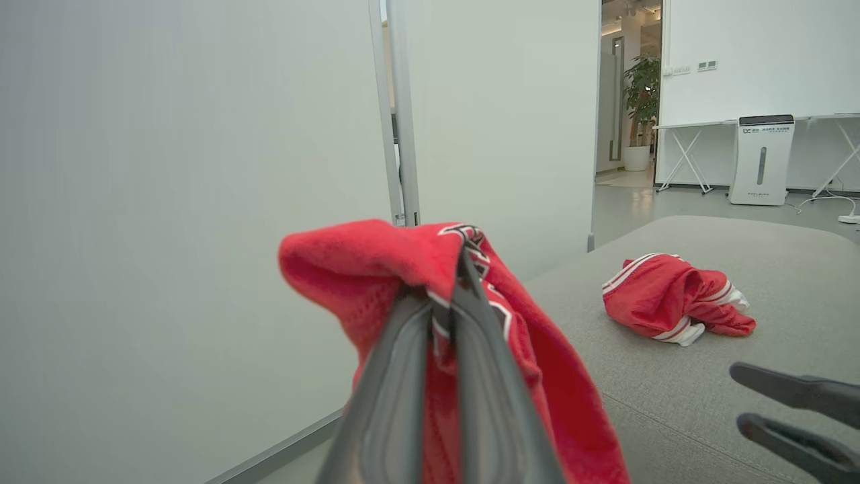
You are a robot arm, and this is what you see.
Say which is nearer to the lens: the white floor-standing appliance at (x=762, y=158) or the potted plant at (x=644, y=81). Return JSON.
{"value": "white floor-standing appliance"}

what length is the white floor-standing appliance at (x=762, y=158)
Report lengths in cm. Return JSON.
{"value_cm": 65}

The white floor-standing appliance at (x=762, y=158) to the potted plant at (x=644, y=81), how far in cm? Return JSON.
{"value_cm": 217}

